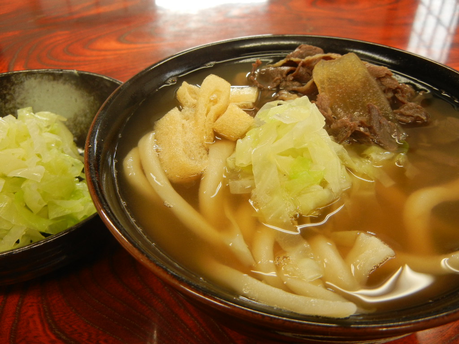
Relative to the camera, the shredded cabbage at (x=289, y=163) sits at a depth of 21.6 centimetres.
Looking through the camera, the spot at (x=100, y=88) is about 30.7 centimetres away.
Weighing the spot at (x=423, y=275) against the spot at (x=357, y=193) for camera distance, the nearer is the spot at (x=423, y=275).
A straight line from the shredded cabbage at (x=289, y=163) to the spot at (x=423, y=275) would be 6.9 centimetres long.
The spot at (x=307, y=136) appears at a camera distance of 21.8 centimetres.
